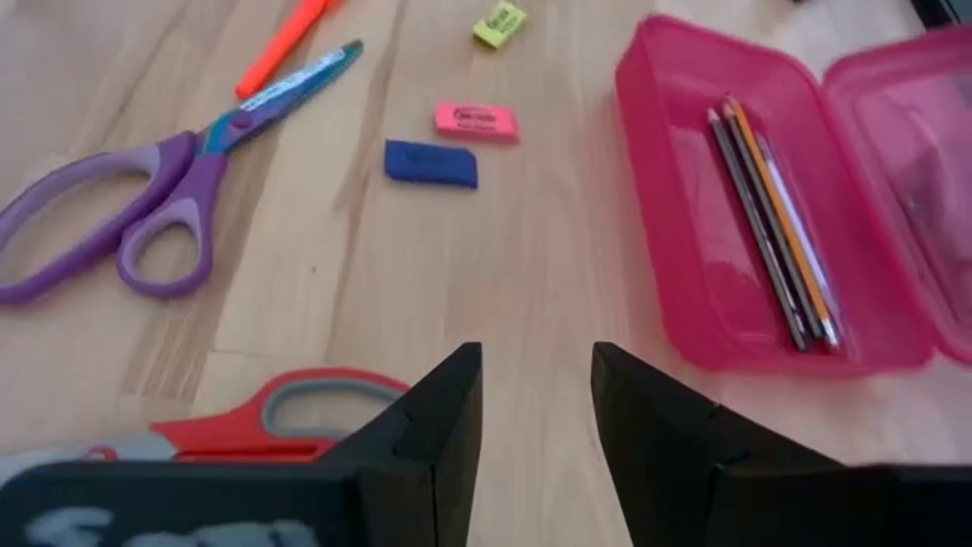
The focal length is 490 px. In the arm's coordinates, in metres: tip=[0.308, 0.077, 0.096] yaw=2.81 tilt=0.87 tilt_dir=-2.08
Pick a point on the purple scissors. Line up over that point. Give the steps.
Purple scissors: pixel (184, 161)
Spot straight below the gripper: (461, 444)
Offset right in the image ≈ -0.133 m
Offset up in the image ≈ 0.115 m
Image right, in the arm's axes = (cos(yaw), sin(yaw)) = (cos(2.81), sin(2.81)) = (-0.946, 0.326)
Image up, in the arm's axes = (-sin(yaw), cos(yaw)) = (-0.326, -0.946)
Move = offset right · image right + offset up · image up = -0.133 · (-0.946, 0.326) + 0.115 · (-0.326, -0.946) = (0.088, -0.152) m
Target = tip + move = (0.308, 0.077) + (0.088, -0.152) = (0.396, -0.075) m
Length of the move = √(0.088² + (-0.152)²) = 0.176 m
Already lined up (within 0.02 m)? 0.176 ≥ 0.02, so no
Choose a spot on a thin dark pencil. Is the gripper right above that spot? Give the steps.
Thin dark pencil: pixel (775, 271)
Spot straight below the gripper: (461, 444)
Offset right in the image ≈ 0.175 m
Offset up in the image ≈ 0.098 m
Image right, in the arm's axes = (cos(yaw), sin(yaw)) = (cos(2.81), sin(2.81)) = (-0.946, 0.326)
Image up, in the arm's axes = (-sin(yaw), cos(yaw)) = (-0.326, -0.946)
Move = offset right · image right + offset up · image up = 0.175 · (-0.946, 0.326) + 0.098 · (-0.326, -0.946) = (-0.197, -0.036) m
Target = tip + move = (0.308, 0.077) + (-0.197, -0.036) = (0.111, 0.041) m
Length of the move = √((-0.197)² + (-0.036)²) = 0.200 m
Lined up (within 0.02 m)? 0.200 ≥ 0.02, so no
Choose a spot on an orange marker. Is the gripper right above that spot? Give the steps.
Orange marker: pixel (265, 66)
Spot straight below the gripper: (461, 444)
Offset right in the image ≈ -0.114 m
Offset up in the image ≈ 0.186 m
Image right, in the arm's axes = (cos(yaw), sin(yaw)) = (cos(2.81), sin(2.81)) = (-0.946, 0.326)
Image up, in the arm's axes = (-sin(yaw), cos(yaw)) = (-0.326, -0.946)
Move = offset right · image right + offset up · image up = -0.114 · (-0.946, 0.326) + 0.186 · (-0.326, -0.946) = (0.047, -0.213) m
Target = tip + move = (0.308, 0.077) + (0.047, -0.213) = (0.355, -0.136) m
Length of the move = √(0.047² + (-0.213)²) = 0.218 m
Lined up (within 0.02 m)? 0.218 ≥ 0.02, so no
